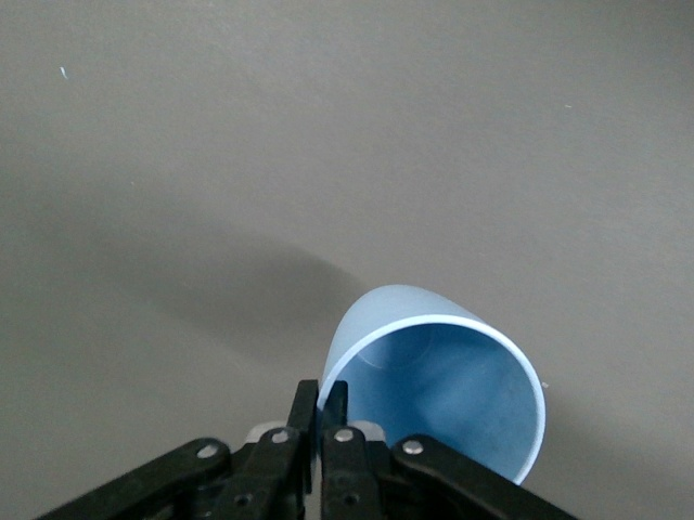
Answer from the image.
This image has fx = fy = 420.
i need the depth for the surface at (335, 174)
(Unit: centimetres) Leave out the unit. Answer: 30
What's the spatial distance between the surface at (40, 276) and the surface at (174, 68) (centimetres)? Leave out the unit. Answer: 19
Work out how far the surface at (174, 68) is from the camera's viewpoint. (Unit: centimetres) Leave out the unit. Answer: 30
Tell me the distance from the viewpoint to the surface at (337, 24). (Unit: centimetres) Leave out the unit. Answer: 29
What's the distance to the surface at (23, 229) from the camera position (centimetres)? Leave out the unit. Answer: 32
Need depth of the surface at (40, 276) from the camera. (Unit: centimetres) Leave out the unit. Answer: 33
I want to know how far the surface at (574, 330) is from the surface at (337, 24). (Unit: centimetres) Leave out the unit. Answer: 28
From where this photo was taken, how far away is the surface at (150, 55) (centimetres)? Leave out the unit. Answer: 30
